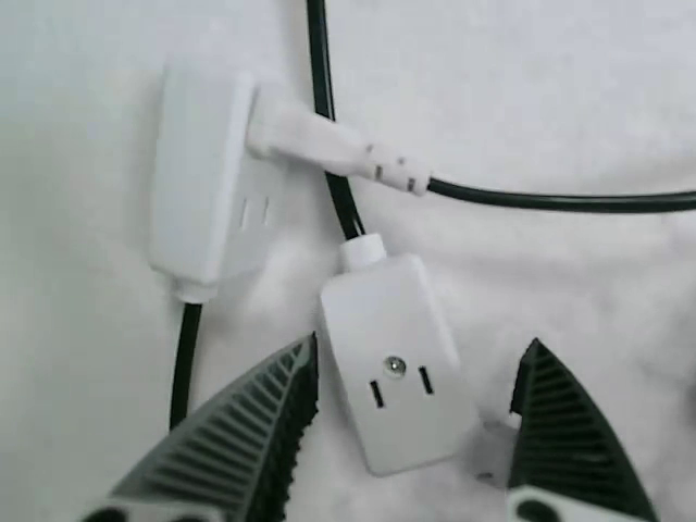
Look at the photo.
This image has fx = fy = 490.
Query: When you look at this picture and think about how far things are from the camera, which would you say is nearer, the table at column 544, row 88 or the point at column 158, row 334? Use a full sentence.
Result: Of the table at column 544, row 88 and the point at column 158, row 334, the shallower in depth is the table at column 544, row 88.
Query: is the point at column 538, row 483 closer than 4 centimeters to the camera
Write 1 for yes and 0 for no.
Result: 0
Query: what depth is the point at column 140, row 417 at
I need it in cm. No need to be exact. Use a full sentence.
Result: The depth of the point at column 140, row 417 is 15 centimeters.
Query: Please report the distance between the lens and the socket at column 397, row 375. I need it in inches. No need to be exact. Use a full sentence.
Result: The range from the camera to the socket at column 397, row 375 is 5 inches.
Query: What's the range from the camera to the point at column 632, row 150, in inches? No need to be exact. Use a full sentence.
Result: The z-distance from the camera to the point at column 632, row 150 is 5 inches.
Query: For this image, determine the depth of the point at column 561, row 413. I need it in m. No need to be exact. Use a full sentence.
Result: Measured from the camera, the point at column 561, row 413 is 0.09 meters away.
